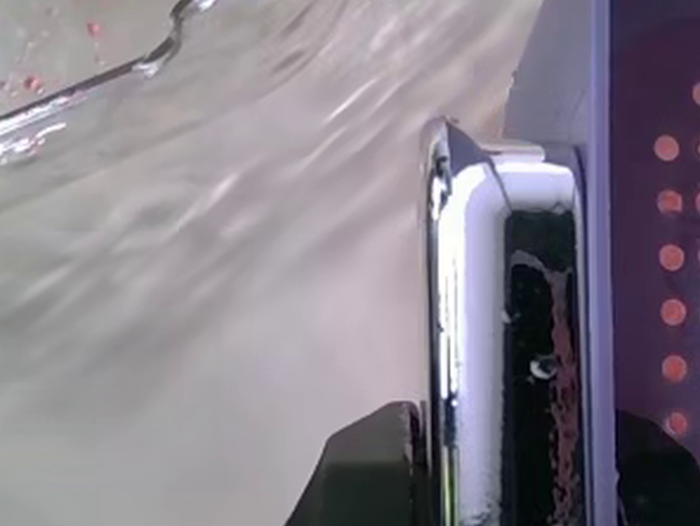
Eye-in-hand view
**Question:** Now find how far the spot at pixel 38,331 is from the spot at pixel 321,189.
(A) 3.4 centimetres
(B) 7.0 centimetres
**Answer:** B

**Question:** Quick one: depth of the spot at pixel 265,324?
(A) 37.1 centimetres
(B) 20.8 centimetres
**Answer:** B

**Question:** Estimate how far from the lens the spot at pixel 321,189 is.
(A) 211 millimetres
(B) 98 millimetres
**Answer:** A

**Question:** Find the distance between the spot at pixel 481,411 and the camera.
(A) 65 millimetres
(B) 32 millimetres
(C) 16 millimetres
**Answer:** A

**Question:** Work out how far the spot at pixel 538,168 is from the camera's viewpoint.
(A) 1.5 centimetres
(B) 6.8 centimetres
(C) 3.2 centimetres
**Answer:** B

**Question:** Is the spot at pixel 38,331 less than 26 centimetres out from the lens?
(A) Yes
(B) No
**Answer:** A

